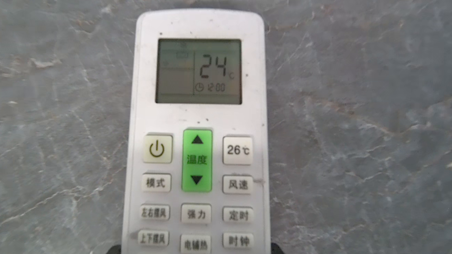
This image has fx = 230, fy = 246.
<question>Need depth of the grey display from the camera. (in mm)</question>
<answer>96 mm</answer>
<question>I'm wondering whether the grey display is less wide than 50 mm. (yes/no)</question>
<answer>Yes</answer>
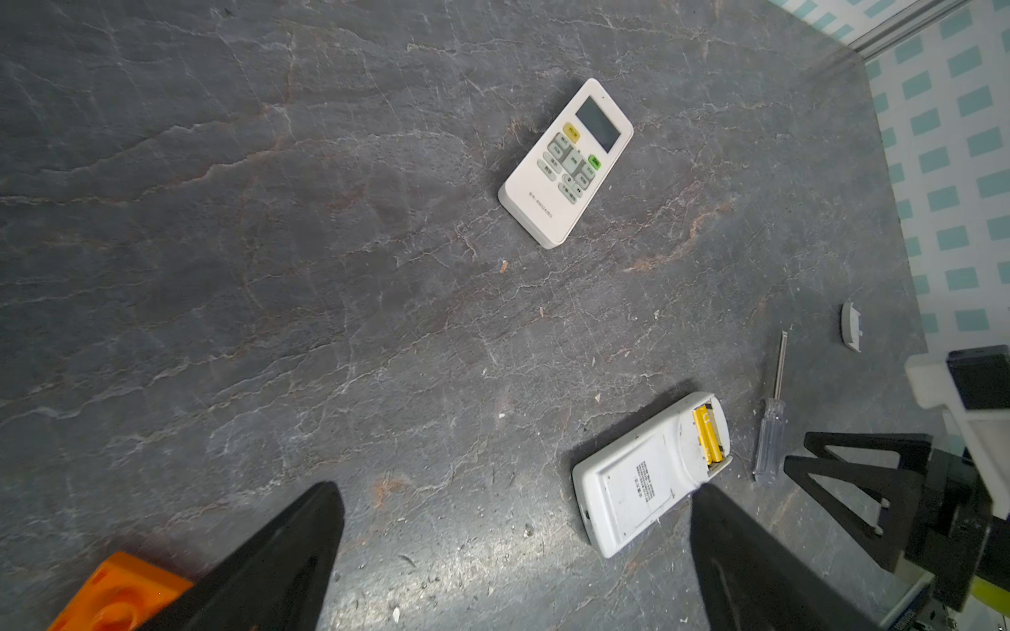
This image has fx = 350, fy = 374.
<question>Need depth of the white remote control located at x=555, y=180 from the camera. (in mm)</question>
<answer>245 mm</answer>
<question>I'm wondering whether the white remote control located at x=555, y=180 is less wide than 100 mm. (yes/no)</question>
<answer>Yes</answer>
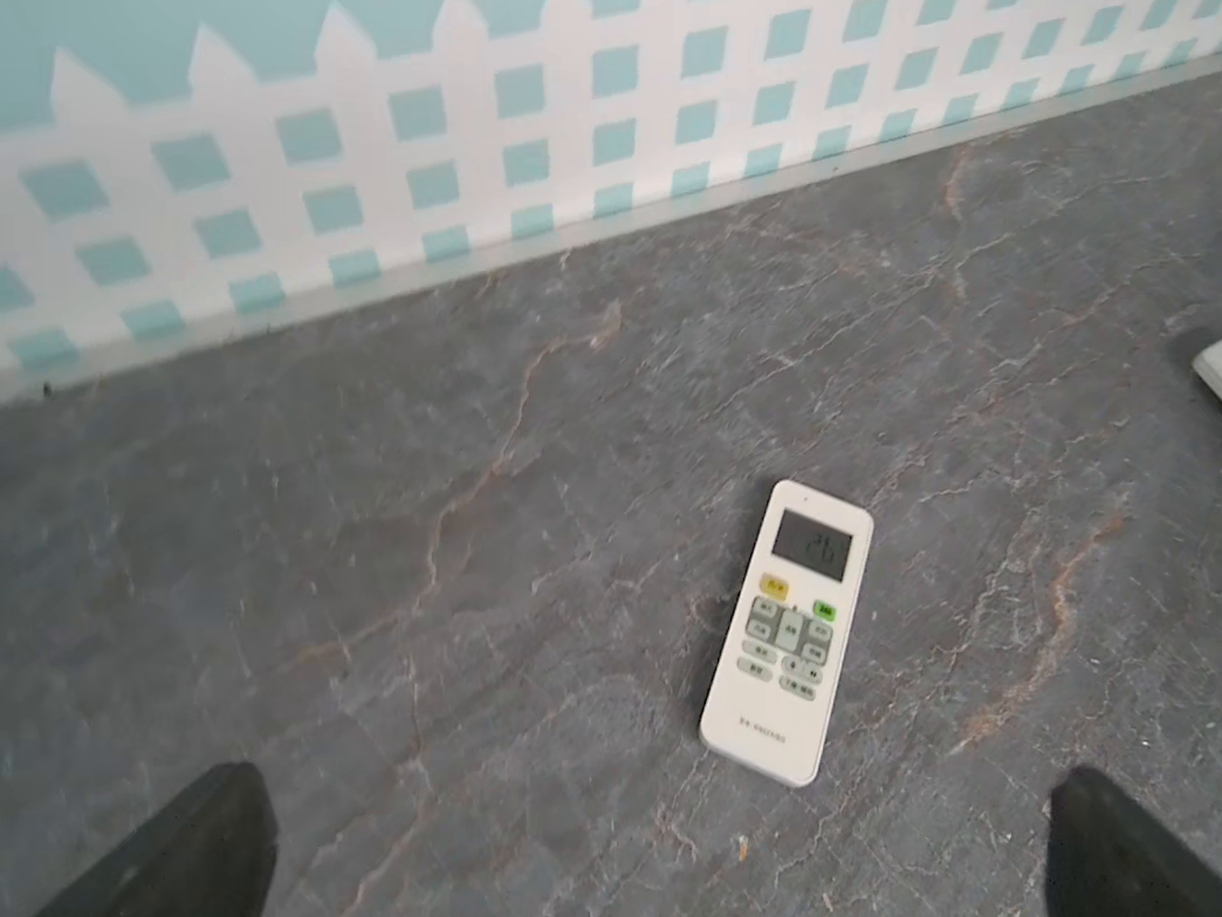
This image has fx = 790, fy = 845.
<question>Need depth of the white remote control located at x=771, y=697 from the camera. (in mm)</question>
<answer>358 mm</answer>
